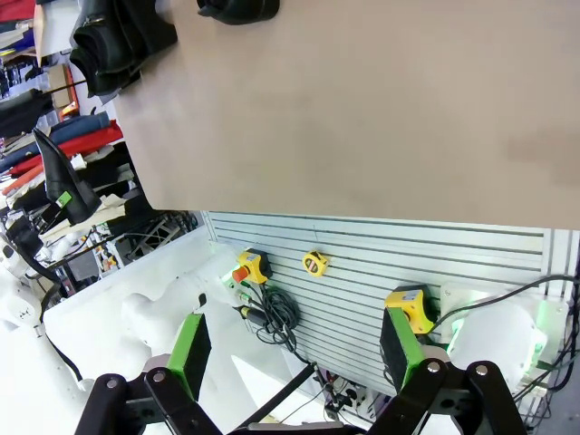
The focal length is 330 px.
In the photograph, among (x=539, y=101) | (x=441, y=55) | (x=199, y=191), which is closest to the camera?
(x=539, y=101)

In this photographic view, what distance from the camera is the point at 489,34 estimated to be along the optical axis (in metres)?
0.228

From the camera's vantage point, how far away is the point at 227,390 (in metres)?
2.114

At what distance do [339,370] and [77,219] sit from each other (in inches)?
33.56

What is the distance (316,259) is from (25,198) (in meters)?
1.590

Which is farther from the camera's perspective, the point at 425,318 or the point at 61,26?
the point at 61,26

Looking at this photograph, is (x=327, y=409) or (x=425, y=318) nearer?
(x=425, y=318)

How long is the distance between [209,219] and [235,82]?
653 millimetres

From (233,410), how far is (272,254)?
1713 mm

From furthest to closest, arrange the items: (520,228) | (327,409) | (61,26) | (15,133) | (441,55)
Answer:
(61,26)
(15,133)
(327,409)
(520,228)
(441,55)

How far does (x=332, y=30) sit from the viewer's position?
1.122 ft

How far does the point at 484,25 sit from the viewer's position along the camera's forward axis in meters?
0.227

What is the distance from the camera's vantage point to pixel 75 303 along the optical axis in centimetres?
158.8

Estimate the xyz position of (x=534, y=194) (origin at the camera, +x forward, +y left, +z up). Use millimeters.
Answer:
(264, -246, 29)

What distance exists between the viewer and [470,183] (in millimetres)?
313

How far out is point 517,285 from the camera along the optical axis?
0.437 m

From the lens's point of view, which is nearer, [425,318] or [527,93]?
[527,93]

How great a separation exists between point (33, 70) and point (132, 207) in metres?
5.951

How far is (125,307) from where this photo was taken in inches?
34.36

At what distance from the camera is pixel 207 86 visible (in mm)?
555

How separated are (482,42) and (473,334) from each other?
0.434 metres

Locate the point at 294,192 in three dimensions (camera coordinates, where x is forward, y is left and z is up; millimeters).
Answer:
(521, -8, 48)

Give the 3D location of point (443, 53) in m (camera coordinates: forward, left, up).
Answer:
(0.270, -0.153, 0.167)
